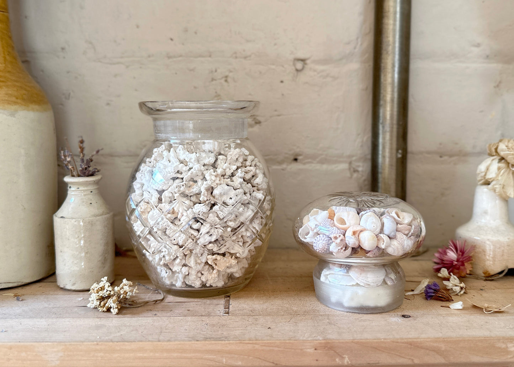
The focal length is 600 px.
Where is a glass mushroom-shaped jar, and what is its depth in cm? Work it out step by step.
Pixel: (360, 248)
Opposite edges: (347, 191), (373, 312)
Apparent span = sqrt((373 - 347)^2 + (312 - 191)^2) = 124 px
Actual span: about 10.1 cm
Depth = focal length * actual span / apparent span = 600 * 10.1 / 124 = 48.9 cm
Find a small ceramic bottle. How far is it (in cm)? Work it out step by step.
Pixel: (83, 235)
Opposite edges: (82, 290), (84, 176)
Apparent span = sqrt((84 - 82)^2 + (290 - 176)^2) = 114 px
Actual span: about 10.1 cm
Depth = focal length * actual span / apparent span = 600 * 10.1 / 114 = 53.2 cm
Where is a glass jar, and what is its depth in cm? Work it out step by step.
Pixel: (200, 199)
Opposite edges: (199, 296), (200, 102)
Apparent span = sqrt((200 - 199)^2 + (296 - 102)^2) = 194 px
Actual span: about 16.6 cm
Depth = focal length * actual span / apparent span = 600 * 16.6 / 194 = 51.3 cm
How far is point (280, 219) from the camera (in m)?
0.670
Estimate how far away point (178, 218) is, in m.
0.501
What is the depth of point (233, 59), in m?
0.636
